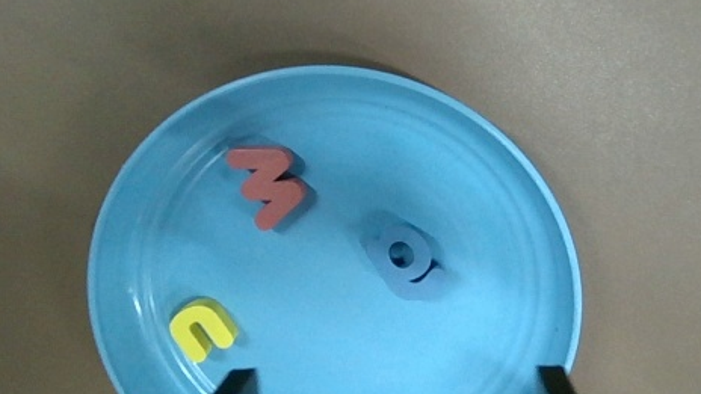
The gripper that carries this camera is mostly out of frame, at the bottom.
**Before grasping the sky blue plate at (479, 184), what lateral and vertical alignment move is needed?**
Right by 2.9 cm / up by 4.6 cm.

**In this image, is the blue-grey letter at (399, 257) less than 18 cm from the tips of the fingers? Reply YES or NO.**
YES.

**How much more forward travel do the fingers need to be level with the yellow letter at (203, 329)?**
About 8.9 cm.

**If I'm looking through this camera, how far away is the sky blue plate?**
About 23.6 cm.

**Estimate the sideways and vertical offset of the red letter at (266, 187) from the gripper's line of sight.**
Left by 5.7 cm / up by 4.5 cm.

